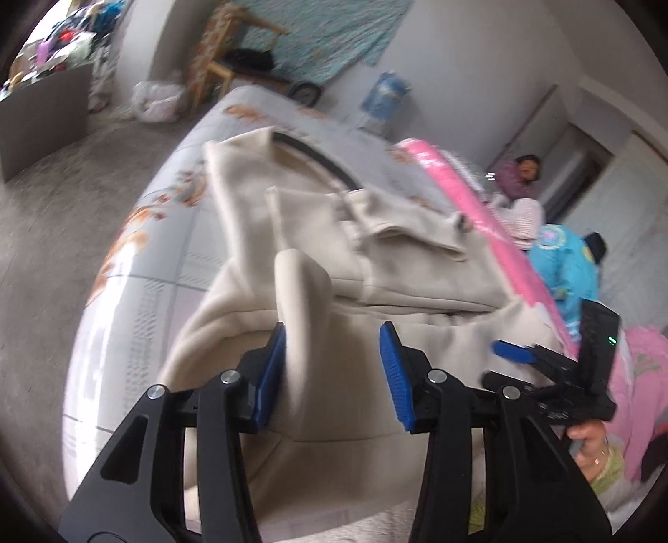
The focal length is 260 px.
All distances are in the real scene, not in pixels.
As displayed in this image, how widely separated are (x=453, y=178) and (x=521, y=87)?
227.3 cm

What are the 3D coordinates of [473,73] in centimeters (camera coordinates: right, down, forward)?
(123.0, -172.9, 156.1)

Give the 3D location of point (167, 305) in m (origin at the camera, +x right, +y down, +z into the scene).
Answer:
(-0.105, 0.024, 0.133)

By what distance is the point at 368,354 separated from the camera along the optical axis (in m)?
0.150

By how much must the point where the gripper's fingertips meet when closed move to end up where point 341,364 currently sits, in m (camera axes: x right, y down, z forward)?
(0.003, 0.022, 0.010)

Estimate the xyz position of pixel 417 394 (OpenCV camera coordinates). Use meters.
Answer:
(0.025, 0.039, 0.068)

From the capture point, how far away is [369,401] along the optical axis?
131mm

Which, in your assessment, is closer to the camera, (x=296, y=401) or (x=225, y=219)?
(x=296, y=401)

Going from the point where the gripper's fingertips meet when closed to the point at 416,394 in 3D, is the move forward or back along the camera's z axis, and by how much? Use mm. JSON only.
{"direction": "back", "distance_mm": 62}

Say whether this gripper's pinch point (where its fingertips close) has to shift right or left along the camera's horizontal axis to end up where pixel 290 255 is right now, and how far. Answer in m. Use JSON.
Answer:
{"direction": "left", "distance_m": 0.024}

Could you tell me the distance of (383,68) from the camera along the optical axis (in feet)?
5.168

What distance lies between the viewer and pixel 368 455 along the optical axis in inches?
4.49

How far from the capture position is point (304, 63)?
1.486 metres

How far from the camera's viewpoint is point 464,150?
2.198 m

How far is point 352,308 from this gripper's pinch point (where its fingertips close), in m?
0.065

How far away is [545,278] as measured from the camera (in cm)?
63.1

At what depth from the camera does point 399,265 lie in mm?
278

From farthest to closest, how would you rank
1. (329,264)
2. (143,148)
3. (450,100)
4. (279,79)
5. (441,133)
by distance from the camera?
(441,133)
(450,100)
(279,79)
(143,148)
(329,264)

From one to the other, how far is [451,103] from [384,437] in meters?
2.529

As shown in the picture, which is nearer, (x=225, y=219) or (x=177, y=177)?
(x=225, y=219)

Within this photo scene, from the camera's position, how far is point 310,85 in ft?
4.760

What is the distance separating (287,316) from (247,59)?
1502mm

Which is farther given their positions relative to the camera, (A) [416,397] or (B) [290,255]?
(B) [290,255]

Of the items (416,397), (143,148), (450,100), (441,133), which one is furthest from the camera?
(441,133)

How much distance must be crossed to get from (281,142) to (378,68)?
1986 mm

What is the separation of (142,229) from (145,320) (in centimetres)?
8.1
